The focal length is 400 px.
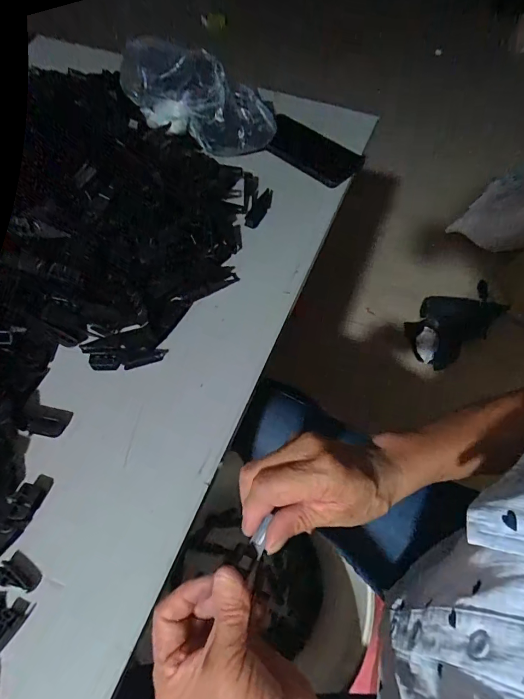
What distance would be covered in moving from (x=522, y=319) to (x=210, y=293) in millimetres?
986

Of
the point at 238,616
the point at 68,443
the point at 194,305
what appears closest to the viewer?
the point at 238,616

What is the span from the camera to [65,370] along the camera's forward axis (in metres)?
0.38

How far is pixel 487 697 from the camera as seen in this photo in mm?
185

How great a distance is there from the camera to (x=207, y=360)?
0.39 metres

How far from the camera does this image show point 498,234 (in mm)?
1295

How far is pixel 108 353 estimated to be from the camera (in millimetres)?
386

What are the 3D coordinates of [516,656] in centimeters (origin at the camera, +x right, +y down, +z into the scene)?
(11.6, 13.9, 18.2)

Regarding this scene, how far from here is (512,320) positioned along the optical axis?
3.538 feet

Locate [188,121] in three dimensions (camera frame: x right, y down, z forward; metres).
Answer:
(-0.097, -0.299, 0.525)

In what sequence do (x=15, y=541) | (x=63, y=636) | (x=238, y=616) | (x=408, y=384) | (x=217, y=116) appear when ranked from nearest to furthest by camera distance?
(x=238, y=616)
(x=63, y=636)
(x=15, y=541)
(x=217, y=116)
(x=408, y=384)

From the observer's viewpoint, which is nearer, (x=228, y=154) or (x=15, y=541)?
(x=15, y=541)

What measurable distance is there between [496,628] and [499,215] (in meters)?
1.30

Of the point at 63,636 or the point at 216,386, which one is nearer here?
the point at 63,636

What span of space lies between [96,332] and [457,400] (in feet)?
3.42

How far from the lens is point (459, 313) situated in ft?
3.64

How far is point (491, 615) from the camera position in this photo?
202 millimetres

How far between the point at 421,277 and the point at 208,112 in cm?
90.1

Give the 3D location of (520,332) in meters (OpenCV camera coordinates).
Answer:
(0.702, -0.045, 1.085)

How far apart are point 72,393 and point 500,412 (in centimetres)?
37.4

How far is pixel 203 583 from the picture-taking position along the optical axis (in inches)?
10.14

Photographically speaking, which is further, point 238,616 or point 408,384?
point 408,384

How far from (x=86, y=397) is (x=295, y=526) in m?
0.22
